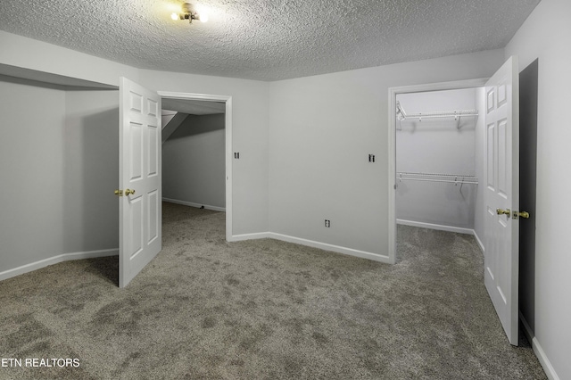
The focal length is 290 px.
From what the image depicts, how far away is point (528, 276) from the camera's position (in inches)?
78.9

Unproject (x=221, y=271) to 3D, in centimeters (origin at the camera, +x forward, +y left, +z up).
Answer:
(306, 67, -85)

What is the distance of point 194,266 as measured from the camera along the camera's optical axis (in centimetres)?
320

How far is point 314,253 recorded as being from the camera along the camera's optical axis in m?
3.64

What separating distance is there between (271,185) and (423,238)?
2357mm

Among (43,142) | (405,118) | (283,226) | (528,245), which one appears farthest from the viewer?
(405,118)

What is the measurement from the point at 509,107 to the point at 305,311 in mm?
1999

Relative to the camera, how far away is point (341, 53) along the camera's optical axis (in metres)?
2.93

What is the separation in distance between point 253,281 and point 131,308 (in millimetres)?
1045

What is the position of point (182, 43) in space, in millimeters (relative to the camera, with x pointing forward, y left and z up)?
(2709, 951, 1355)

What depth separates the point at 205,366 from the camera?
168 cm

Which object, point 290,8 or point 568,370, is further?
point 290,8

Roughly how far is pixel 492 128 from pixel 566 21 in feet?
3.19

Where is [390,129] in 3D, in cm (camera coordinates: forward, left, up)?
(327, -117, 67)

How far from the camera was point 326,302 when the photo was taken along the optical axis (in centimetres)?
242

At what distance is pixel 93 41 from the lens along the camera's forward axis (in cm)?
267

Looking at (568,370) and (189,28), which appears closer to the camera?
(568,370)

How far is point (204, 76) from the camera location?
12.4 ft

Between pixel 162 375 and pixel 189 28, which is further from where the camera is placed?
pixel 189 28

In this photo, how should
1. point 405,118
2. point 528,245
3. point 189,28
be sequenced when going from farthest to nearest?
point 405,118
point 189,28
point 528,245

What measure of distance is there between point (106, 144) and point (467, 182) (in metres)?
4.97

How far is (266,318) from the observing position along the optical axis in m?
2.17

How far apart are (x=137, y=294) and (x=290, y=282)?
135 cm
